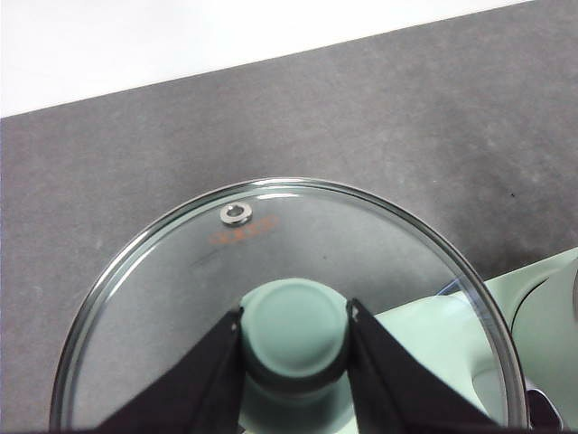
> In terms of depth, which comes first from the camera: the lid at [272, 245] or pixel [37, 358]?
lid at [272, 245]
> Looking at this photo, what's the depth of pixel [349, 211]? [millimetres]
172
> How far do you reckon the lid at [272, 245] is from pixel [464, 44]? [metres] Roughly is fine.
0.54
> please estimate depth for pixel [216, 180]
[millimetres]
446
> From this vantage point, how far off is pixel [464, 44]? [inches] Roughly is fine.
23
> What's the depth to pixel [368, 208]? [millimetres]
173
